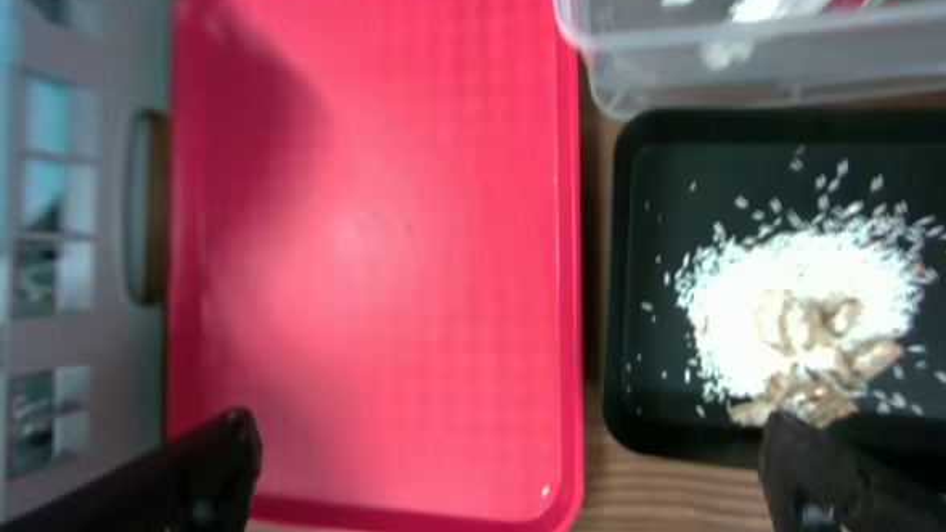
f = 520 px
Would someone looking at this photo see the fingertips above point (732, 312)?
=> Nope.
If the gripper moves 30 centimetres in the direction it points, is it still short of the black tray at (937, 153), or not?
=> Nope
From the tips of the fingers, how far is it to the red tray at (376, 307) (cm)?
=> 27.6 centimetres.
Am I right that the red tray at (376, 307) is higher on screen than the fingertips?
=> Yep.
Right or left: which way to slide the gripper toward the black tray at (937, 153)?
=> Right, that's it.
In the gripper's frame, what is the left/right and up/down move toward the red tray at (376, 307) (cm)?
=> Move the gripper 9.2 centimetres left and 11.7 centimetres down.
